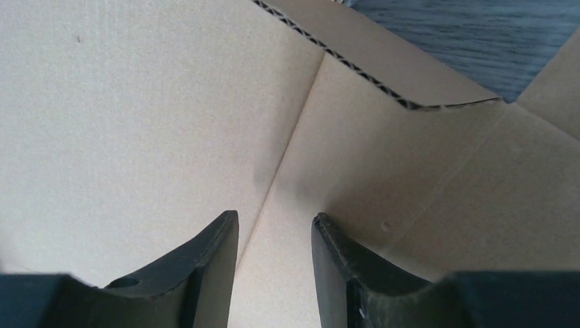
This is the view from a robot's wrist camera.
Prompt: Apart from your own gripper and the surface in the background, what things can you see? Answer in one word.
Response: Cardboard

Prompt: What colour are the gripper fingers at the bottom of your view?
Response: The gripper fingers are black.

Prompt: how far the spot at pixel (333, 127) from the box at pixel (105, 101)
(Unit: cm) Leave out the unit.
Response: 15.4

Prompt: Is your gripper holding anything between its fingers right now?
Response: No, the fingers are open with nothing held between them.

